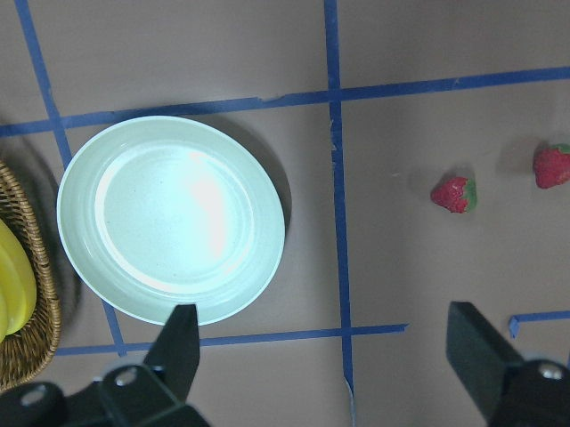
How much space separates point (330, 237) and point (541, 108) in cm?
20.9

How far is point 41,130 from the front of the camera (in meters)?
0.36

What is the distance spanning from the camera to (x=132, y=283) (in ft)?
1.30

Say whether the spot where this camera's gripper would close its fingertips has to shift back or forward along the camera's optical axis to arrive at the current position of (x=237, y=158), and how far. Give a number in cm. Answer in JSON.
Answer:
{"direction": "forward", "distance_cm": 18.9}

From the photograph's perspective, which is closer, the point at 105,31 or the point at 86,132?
the point at 105,31

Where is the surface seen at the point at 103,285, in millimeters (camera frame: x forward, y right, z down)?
(384, -174, 67)

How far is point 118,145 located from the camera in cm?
34.5

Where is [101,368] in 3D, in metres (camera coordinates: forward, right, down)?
(0.449, -0.207, 0.169)

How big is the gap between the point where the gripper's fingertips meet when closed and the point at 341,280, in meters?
0.25

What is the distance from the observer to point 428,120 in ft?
1.15

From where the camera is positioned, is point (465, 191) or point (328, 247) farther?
point (328, 247)

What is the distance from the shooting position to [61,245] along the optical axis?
39.5 cm

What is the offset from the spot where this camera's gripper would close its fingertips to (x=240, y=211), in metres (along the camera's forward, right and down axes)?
(0.215, -0.057, -0.040)

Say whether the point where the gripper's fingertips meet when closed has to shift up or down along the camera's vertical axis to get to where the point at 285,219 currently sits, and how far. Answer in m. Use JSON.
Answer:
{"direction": "up", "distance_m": 0.032}

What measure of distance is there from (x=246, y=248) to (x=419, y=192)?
0.540 ft

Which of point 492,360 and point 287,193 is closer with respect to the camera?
point 492,360

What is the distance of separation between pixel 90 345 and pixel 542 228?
46.5 cm

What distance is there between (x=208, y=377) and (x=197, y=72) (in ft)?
1.03

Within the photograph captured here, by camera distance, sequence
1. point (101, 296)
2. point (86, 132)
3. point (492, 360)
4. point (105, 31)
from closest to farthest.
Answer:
1. point (492, 360)
2. point (105, 31)
3. point (86, 132)
4. point (101, 296)

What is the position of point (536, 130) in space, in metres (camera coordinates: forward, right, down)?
(0.352, 0.207, -0.070)

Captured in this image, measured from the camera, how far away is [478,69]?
1.099 ft

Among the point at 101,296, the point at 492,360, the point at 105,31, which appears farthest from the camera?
the point at 101,296

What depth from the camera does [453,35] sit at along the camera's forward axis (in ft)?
1.07

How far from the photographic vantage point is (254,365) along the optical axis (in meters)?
0.45

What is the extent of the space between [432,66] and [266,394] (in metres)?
0.37

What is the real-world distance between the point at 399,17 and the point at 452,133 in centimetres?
10.5

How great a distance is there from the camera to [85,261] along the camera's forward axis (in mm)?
376
